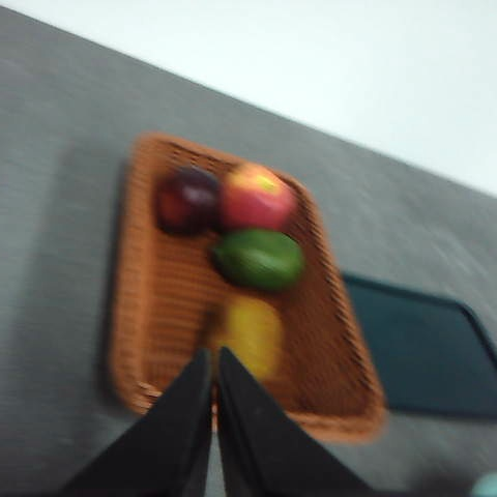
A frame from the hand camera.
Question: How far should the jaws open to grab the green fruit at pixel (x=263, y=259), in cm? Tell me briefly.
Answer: To fit around the green fruit at pixel (x=263, y=259), the fingers should spread 5.1 cm.

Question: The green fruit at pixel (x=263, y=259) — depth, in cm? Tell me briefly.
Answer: The green fruit at pixel (x=263, y=259) is at a depth of 39.8 cm.

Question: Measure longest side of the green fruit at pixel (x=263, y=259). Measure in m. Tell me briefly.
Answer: Judging from the image, the green fruit at pixel (x=263, y=259) is about 0.082 m long.

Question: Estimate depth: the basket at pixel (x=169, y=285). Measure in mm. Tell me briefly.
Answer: The depth of the basket at pixel (x=169, y=285) is 393 mm.

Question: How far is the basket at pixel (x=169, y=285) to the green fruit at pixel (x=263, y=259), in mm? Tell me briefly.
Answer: The basket at pixel (x=169, y=285) and the green fruit at pixel (x=263, y=259) are 82 mm apart.

